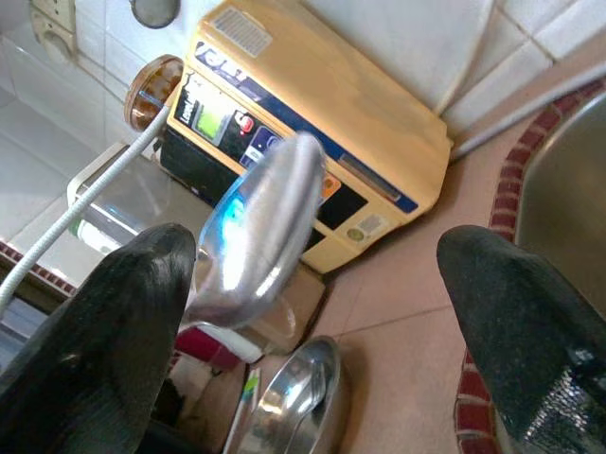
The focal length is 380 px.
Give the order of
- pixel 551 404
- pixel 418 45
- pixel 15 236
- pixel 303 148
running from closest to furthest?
pixel 551 404
pixel 303 148
pixel 418 45
pixel 15 236

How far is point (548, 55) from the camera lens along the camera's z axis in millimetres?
361

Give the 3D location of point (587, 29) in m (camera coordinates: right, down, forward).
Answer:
(0.256, -0.173, 0.335)

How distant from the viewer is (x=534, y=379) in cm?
6.4

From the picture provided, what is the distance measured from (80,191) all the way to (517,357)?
499mm

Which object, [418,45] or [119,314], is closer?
[119,314]

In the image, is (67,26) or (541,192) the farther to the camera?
(67,26)

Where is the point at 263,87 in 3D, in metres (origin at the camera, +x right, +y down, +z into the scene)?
(-0.033, -0.121, 0.337)

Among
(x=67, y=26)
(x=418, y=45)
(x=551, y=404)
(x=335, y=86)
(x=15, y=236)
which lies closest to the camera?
(x=551, y=404)

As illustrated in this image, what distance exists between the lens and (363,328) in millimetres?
376

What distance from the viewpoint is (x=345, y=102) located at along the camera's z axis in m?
0.355

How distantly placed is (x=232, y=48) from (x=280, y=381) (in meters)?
0.325

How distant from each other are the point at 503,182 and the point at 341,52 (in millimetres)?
206

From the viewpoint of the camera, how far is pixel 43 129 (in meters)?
0.919

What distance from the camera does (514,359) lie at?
6.9cm

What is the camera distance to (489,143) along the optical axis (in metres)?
0.381

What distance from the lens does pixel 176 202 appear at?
507 mm

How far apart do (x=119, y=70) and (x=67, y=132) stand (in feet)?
1.184

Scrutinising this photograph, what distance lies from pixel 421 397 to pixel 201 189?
371 millimetres

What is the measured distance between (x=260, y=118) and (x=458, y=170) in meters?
0.215

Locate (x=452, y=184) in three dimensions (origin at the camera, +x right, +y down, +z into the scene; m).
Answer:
(0.158, -0.040, 0.395)

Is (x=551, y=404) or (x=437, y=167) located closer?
(x=551, y=404)

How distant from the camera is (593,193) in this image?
0.311 meters
